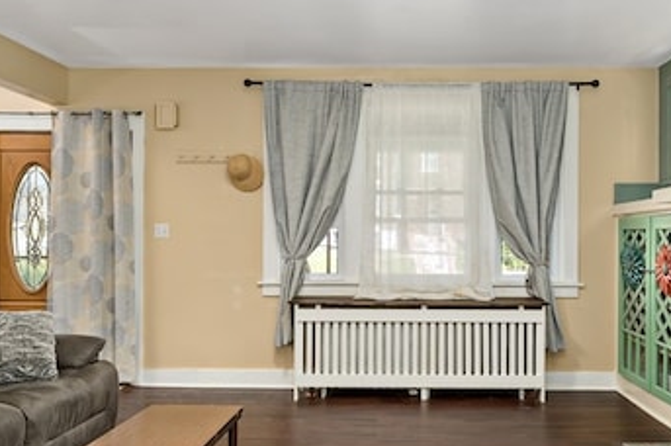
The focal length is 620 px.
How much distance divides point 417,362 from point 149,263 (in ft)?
7.31

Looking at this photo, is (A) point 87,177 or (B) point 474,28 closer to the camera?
(B) point 474,28

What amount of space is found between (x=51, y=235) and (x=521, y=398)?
3.74m

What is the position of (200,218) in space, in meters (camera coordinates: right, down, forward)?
(-1.04, -0.03, 4.93)

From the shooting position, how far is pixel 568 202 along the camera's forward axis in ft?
15.3

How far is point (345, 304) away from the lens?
454 cm

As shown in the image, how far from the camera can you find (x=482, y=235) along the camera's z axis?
15.2ft

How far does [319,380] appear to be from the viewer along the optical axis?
454 centimetres

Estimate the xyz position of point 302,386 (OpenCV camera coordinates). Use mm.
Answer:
(-235, 1210, 4542)

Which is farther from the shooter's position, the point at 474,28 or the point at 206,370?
the point at 206,370

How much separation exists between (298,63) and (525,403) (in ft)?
9.93

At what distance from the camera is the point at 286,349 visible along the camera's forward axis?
4839mm

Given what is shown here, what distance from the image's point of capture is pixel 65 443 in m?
3.02

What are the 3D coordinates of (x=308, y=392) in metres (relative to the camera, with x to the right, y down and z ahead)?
(-0.20, 1.28, 4.63)

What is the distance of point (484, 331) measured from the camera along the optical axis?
14.5 ft

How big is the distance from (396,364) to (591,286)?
1.64 metres

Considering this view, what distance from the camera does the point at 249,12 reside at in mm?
3689

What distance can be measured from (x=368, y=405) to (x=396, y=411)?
9.4 inches

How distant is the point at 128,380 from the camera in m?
4.85

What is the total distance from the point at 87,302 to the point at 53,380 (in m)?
1.78
